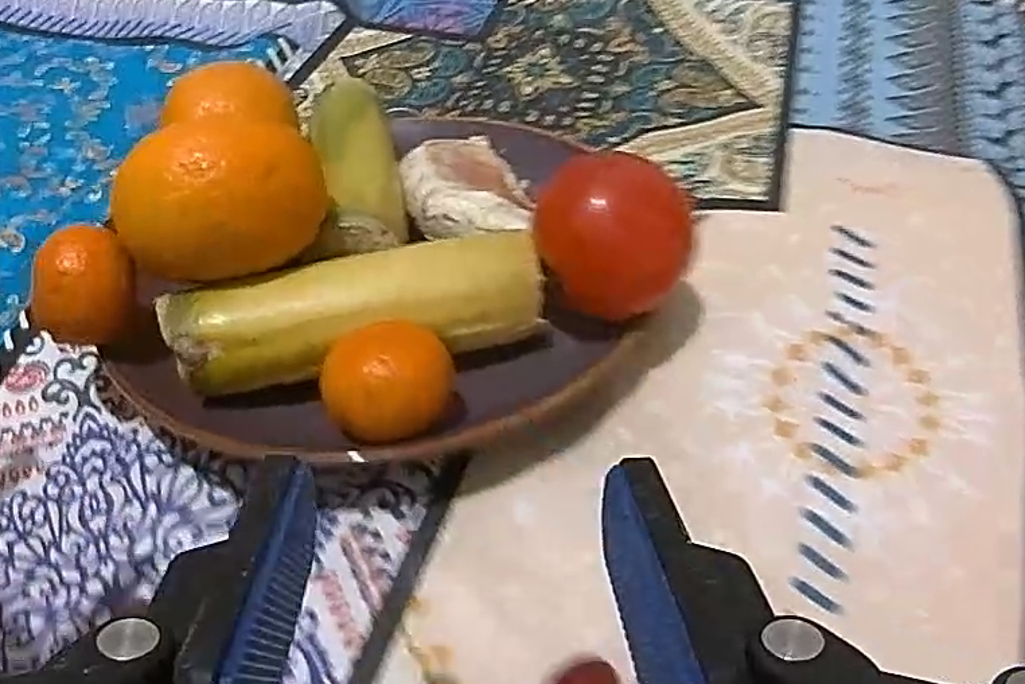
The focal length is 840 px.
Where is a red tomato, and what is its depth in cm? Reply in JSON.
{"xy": [614, 218], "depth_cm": 22.1}
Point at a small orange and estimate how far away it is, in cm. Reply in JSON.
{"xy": [382, 376], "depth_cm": 20.5}
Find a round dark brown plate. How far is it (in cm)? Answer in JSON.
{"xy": [510, 388], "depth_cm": 23.4}
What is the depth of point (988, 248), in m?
0.249
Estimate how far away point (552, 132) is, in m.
0.325
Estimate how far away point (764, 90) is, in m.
0.354
